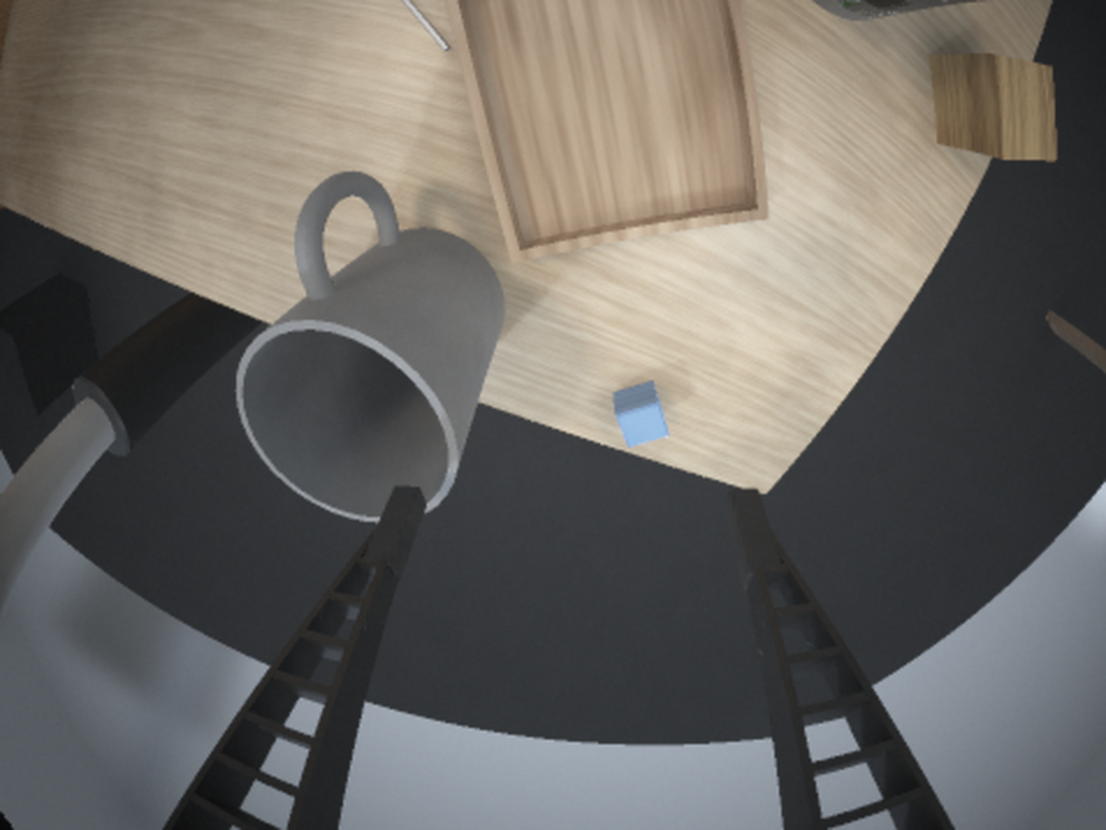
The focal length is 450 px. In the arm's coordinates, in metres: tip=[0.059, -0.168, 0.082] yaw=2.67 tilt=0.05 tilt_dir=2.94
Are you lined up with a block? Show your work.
Block: pixel (641, 413)
Going straight down, the gripper lands at: (574, 324)
Error right in the image ~ 0.033 m
Error up in the image ~ -0.041 m
Image right, in the arm's axes = (cos(yaw), sin(yaw)) = (cos(2.67), sin(2.67)) = (-0.891, 0.454)
Image up, in the arm's axes = (-sin(yaw), cos(yaw)) = (-0.454, -0.891)
Move = error right * image right + error up * image up = 0.033 * (-0.891, 0.454) + (-0.041) * (-0.454, -0.891) = (-0.011, 0.052) m
Goal = tip + move = (0.059, -0.168) + (-0.011, 0.052) = (0.048, -0.116) m
Distance to move = sqrt((-0.011)**2 + 0.052**2) = 0.053 m
Lined up (within 0.02 m)? 0.053 >= 0.02, so no
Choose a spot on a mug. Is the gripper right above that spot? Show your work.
Mug: pixel (353, 395)
Going straight down, the gripper lands at: (574, 324)
Error right in the image ~ -0.109 m
Error up in the image ~ -0.009 m
Image right, in the arm's axes = (cos(yaw), sin(yaw)) = (cos(2.67), sin(2.67)) = (-0.891, 0.454)
Image up, in the arm's axes = (-sin(yaw), cos(yaw)) = (-0.454, -0.891)
Move = error right * image right + error up * image up = -0.109 * (-0.891, 0.454) + (-0.009) * (-0.454, -0.891) = (0.101, -0.041) m
Goal = tip + move = (0.059, -0.168) + (0.101, -0.041) = (0.160, -0.209) m
Distance to move = sqrt(0.101**2 + (-0.041)**2) = 0.109 m
Lined up (within 0.02 m)? 0.109 >= 0.02, so no
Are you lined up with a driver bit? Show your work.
Driver bit: pixel (413, 8)
Going straight down, the gripper lands at: (574, 324)
Error right in the image ~ -0.066 m
Error up in the image ~ 0.167 m
Image right, in the arm's axes = (cos(yaw), sin(yaw)) = (cos(2.67), sin(2.67)) = (-0.891, 0.454)
Image up, in the arm's axes = (-sin(yaw), cos(yaw)) = (-0.454, -0.891)
Move = error right * image right + error up * image up = -0.066 * (-0.891, 0.454) + 0.167 * (-0.454, -0.891) = (-0.017, -0.179) m
Goal = tip + move = (0.059, -0.168) + (-0.017, -0.179) = (0.042, -0.347) m
Distance to move = sqrt((-0.017)**2 + (-0.179)**2) = 0.180 m
Lined up (within 0.02 m)? 0.180 >= 0.02, so no
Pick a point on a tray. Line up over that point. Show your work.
Tray: pixel (610, 91)
Going straight down, the gripper lands at: (574, 324)
Error right in the image ~ 0.021 m
Error up in the image ~ 0.116 m
Image right, in the arm's axes = (cos(yaw), sin(yaw)) = (cos(2.67), sin(2.67)) = (-0.891, 0.454)
Image up, in the arm's axes = (-sin(yaw), cos(yaw)) = (-0.454, -0.891)
Move = error right * image right + error up * image up = 0.021 * (-0.891, 0.454) + 0.116 * (-0.454, -0.891) = (-0.071, -0.094) m
Goal = tip + move = (0.059, -0.168) + (-0.071, -0.094) = (-0.012, -0.262) m
Distance to move = sqrt((-0.071)**2 + (-0.094)**2) = 0.118 m
Lined up already (within 0.02 m)? 0.118 >= 0.02, so no
